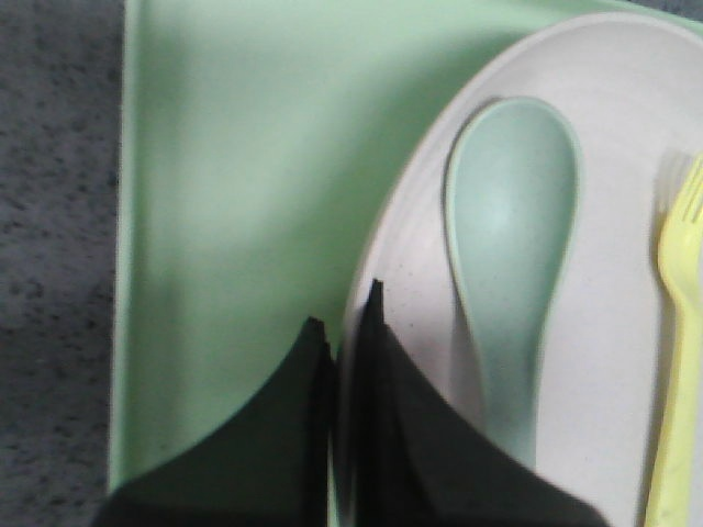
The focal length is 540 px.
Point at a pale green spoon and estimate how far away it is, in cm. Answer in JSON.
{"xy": [511, 251], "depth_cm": 17.9}
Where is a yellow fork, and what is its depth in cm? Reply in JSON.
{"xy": [677, 361], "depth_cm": 21.3}
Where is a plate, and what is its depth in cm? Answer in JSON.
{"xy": [627, 361], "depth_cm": 20.6}
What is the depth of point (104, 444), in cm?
13.8
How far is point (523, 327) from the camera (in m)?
0.182
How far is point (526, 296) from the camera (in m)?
0.182
